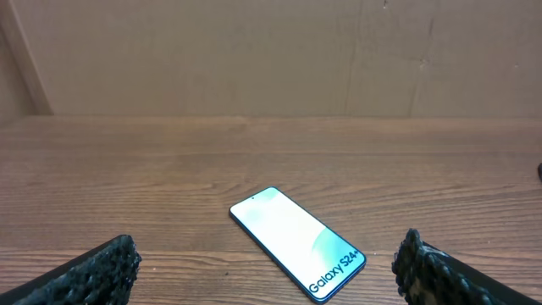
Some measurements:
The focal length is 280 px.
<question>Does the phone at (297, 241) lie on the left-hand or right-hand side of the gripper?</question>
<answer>right</answer>
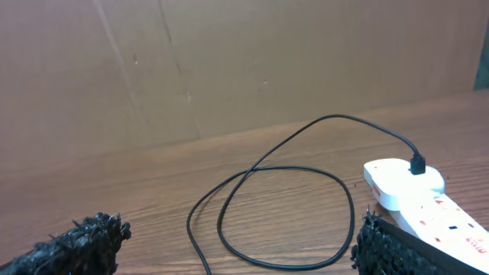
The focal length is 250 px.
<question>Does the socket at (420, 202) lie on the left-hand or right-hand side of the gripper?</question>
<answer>right</answer>
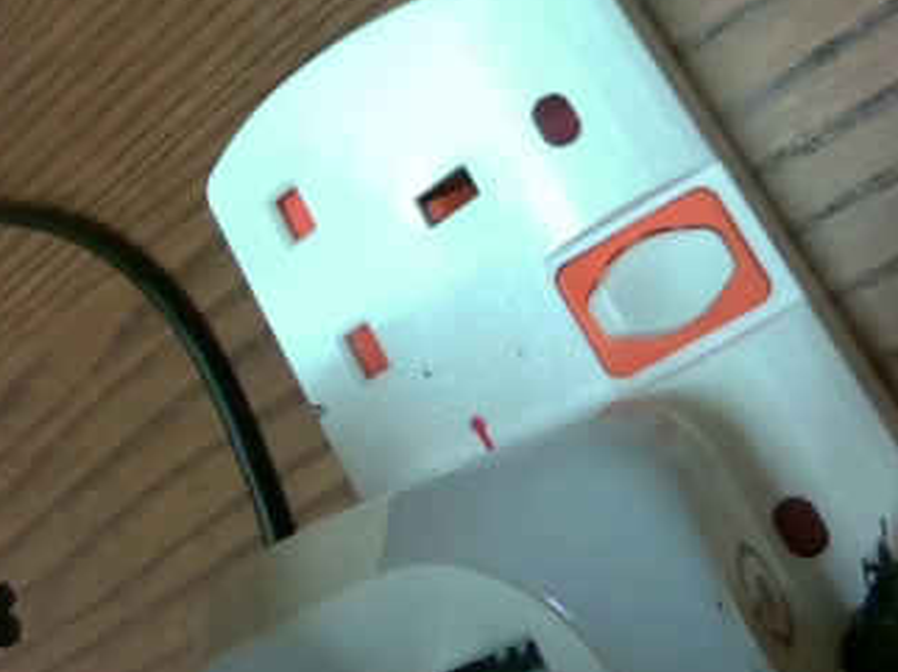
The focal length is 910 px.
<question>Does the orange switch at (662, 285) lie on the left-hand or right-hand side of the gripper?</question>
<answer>right</answer>
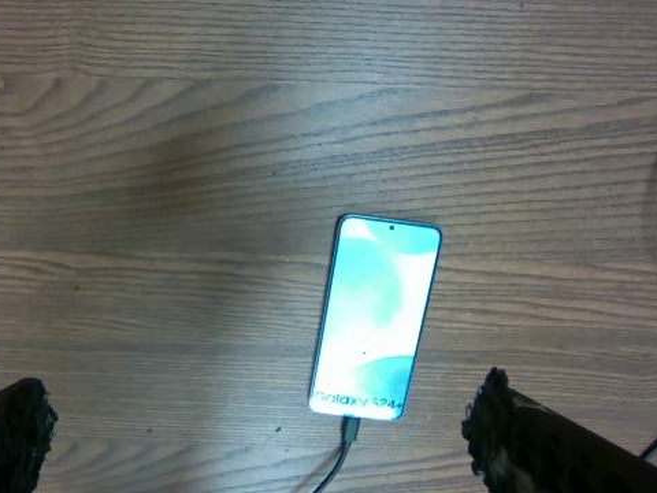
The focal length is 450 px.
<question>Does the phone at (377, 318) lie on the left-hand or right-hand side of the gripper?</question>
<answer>right</answer>
